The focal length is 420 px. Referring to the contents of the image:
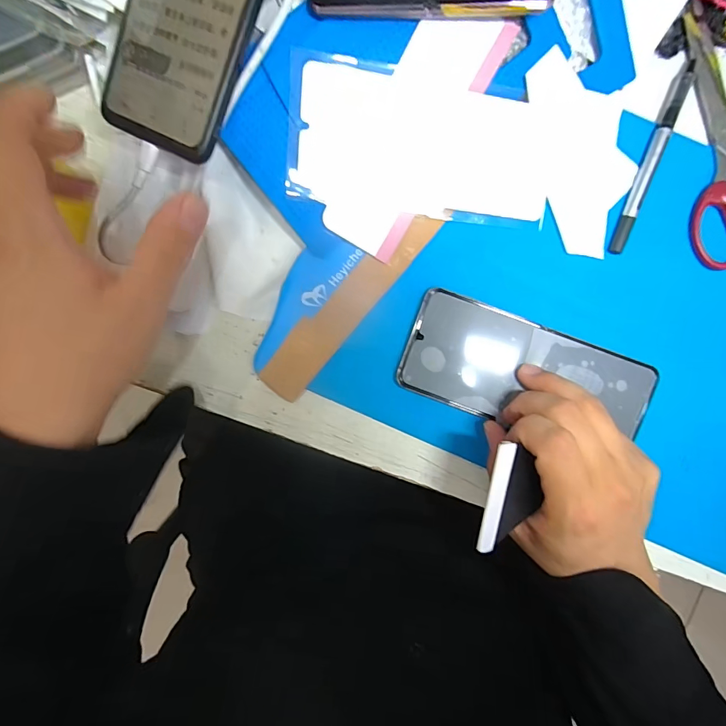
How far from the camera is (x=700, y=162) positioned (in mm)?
259

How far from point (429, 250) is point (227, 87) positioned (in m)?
0.142

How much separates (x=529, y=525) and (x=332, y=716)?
26.5cm

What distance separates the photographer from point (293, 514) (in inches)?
17.46

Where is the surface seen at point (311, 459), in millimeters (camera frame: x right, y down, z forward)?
(-54, 106, 459)

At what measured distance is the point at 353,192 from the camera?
265 millimetres

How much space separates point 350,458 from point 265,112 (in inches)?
8.77

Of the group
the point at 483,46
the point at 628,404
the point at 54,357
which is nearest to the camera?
the point at 54,357

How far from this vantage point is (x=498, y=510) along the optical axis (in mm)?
212

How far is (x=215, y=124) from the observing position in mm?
228

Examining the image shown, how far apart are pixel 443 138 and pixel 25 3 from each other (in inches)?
9.60

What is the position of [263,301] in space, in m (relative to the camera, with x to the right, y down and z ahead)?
(-0.068, -0.043, 0.301)

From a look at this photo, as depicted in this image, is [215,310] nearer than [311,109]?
No

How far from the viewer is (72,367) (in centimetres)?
19.7

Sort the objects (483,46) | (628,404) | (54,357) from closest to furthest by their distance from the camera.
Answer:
(54,357) → (483,46) → (628,404)

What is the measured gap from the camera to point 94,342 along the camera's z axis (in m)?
0.198

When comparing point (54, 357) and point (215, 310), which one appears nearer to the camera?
point (54, 357)

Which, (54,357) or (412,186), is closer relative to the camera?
(54,357)

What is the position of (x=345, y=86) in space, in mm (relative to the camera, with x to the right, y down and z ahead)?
(-9, -159, 246)

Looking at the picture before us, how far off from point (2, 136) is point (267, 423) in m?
0.196

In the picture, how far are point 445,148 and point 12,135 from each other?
211mm

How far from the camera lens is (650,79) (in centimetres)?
26.1

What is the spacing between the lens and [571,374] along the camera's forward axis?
0.879 ft
